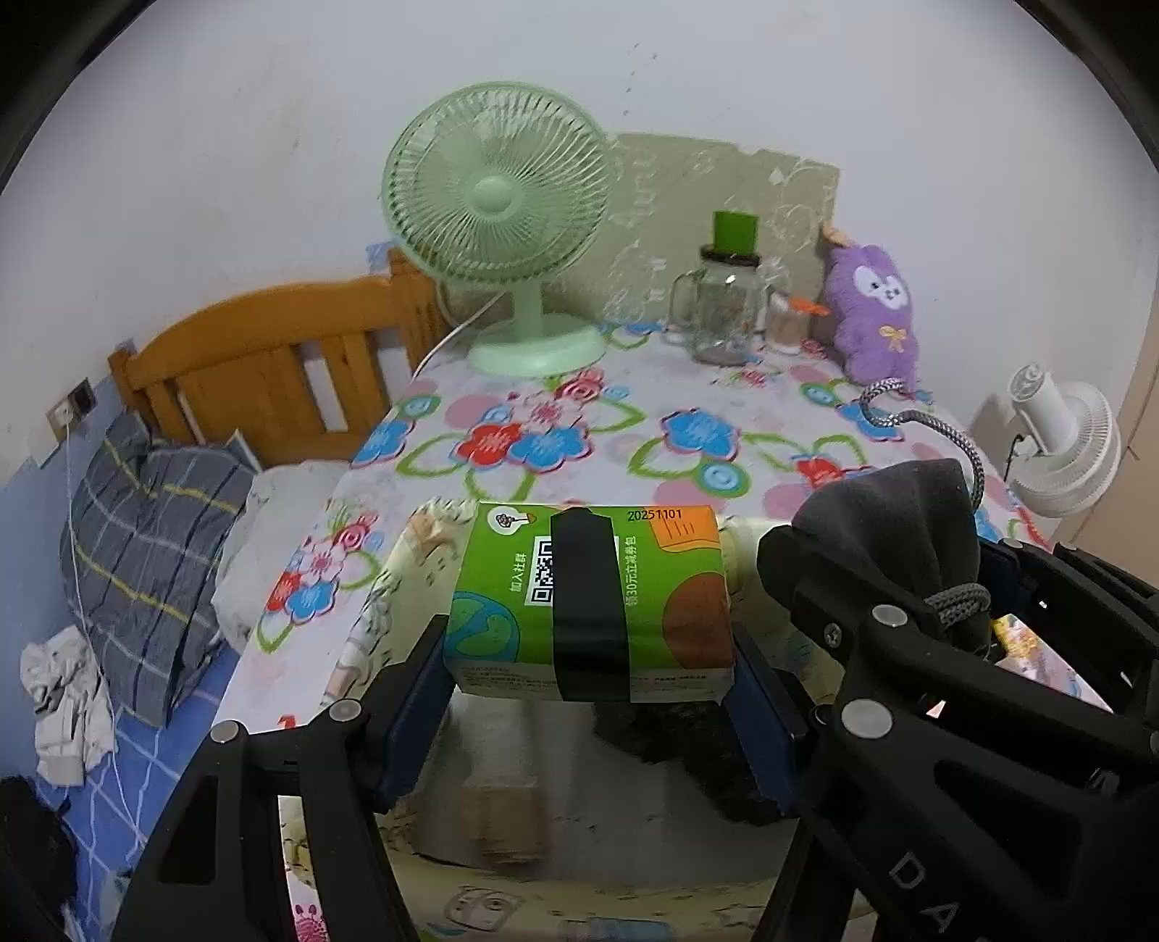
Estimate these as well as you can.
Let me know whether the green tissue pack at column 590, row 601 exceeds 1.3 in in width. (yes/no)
Yes

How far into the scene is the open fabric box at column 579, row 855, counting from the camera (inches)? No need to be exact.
Looks like 6 in.

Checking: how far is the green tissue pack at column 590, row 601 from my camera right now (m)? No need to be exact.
Looks like 0.11 m.

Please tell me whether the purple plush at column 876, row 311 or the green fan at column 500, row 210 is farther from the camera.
The purple plush lies farther out.

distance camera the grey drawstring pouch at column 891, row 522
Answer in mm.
It's 83 mm away.

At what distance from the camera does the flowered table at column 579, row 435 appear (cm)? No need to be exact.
It's roughly 40 cm from the lens.

